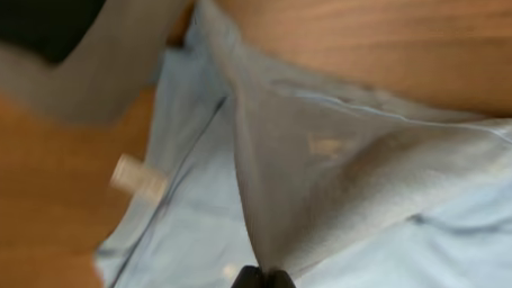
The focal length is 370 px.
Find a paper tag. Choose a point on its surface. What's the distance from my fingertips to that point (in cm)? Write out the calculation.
Where the fingertips would meet: pixel (262, 285), depth ~ 9.5 cm
Paper tag: pixel (136, 179), depth ~ 33.9 cm
Forward = object depth - fingertip depth = 33.9 - 9.5 = 24.4 cm
Right of the fingertips ~ -12.0 cm
Down from the fingertips ~ -1.2 cm
Distance = sqrt(forward**2 + right**2 + down**2) = sqrt(24.4**2 + (-12.0)**2 + (-1.2)**2) = 27.2 cm
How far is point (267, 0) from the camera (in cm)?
30.3
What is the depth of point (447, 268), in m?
0.388
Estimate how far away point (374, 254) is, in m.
0.376
